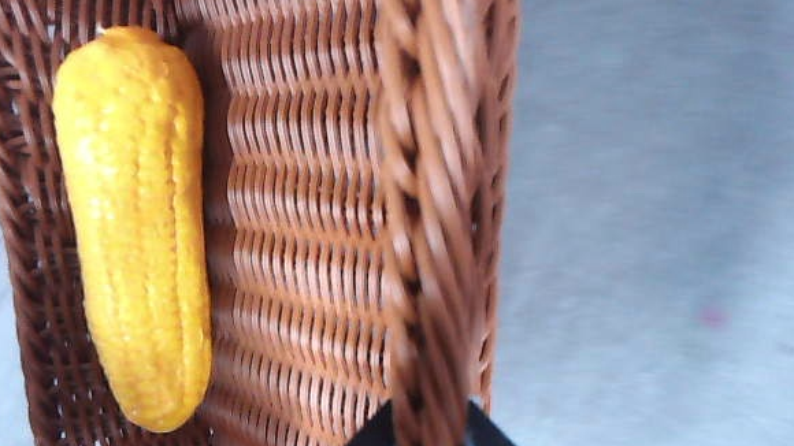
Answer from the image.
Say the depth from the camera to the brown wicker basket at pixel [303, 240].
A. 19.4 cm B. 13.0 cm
A. 19.4 cm
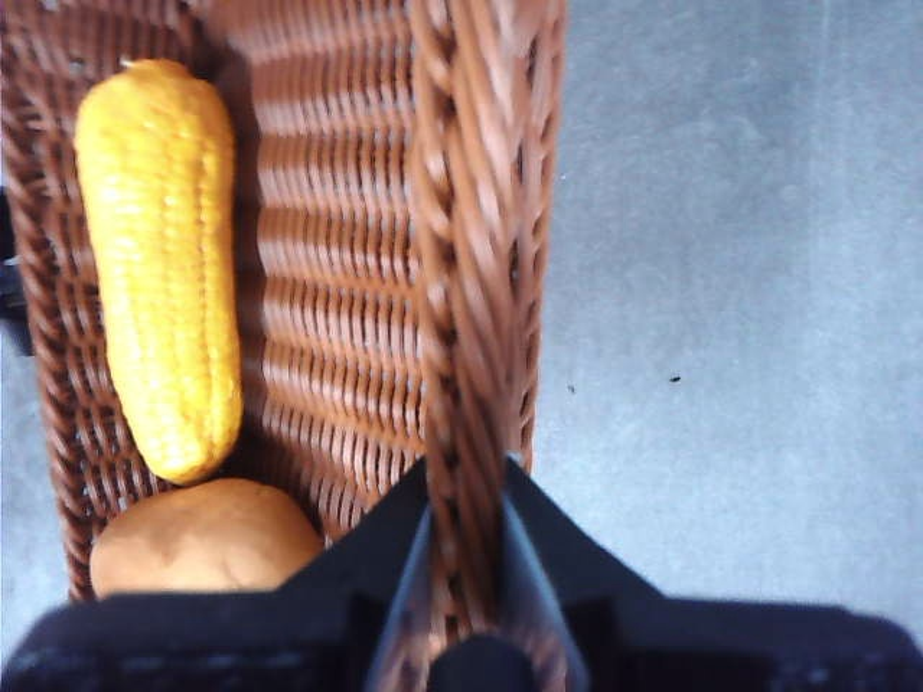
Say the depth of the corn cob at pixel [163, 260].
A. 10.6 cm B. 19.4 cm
B. 19.4 cm
